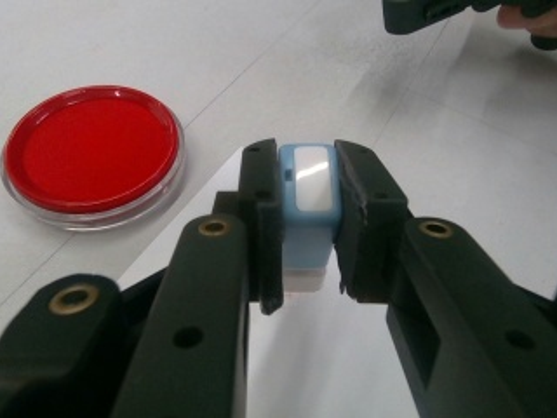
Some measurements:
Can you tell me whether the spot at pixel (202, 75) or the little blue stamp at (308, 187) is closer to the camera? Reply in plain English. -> Of the spot at pixel (202, 75) and the little blue stamp at (308, 187), the one in front from the camera's view is the little blue stamp at (308, 187).
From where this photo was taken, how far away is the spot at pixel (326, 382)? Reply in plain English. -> The camera is separated from the spot at pixel (326, 382) by 5.5 in.
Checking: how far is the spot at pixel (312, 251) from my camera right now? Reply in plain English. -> From the lens, the spot at pixel (312, 251) is about 4.0 in away.
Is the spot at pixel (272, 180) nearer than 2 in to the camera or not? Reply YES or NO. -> NO
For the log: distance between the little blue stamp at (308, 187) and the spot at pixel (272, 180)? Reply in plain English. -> The little blue stamp at (308, 187) and the spot at pixel (272, 180) sit about 0.5 in from each other.
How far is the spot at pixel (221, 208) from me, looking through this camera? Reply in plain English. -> From where the picture was taken, the spot at pixel (221, 208) is about 3.5 in away.
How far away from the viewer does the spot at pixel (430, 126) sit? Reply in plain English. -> The depth of the spot at pixel (430, 126) is 8.8 in.
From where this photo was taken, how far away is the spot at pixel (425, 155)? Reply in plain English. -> The z-distance from the camera to the spot at pixel (425, 155) is 8.2 in.
